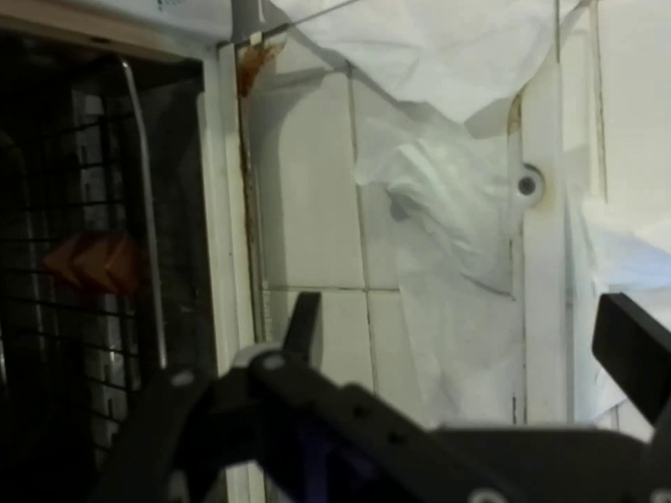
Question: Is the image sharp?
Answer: No, it looks somewhat soft and blurry, especially on the gripper in the foreground.

Question: How much extra depth does the surface at [256, 218] have over the metal rail at [543, 334]?
Answer: 129 mm

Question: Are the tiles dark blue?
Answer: No, they're white or cream.

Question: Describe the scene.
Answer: A black gripper reaches in over a white tiled surface with crumpled white, thin sheet-like material lying on it. On the left is a dark compartment with a wire rack and a reddish-orange object inside. White frame strips with some rusty brown stains run beside the tiles.

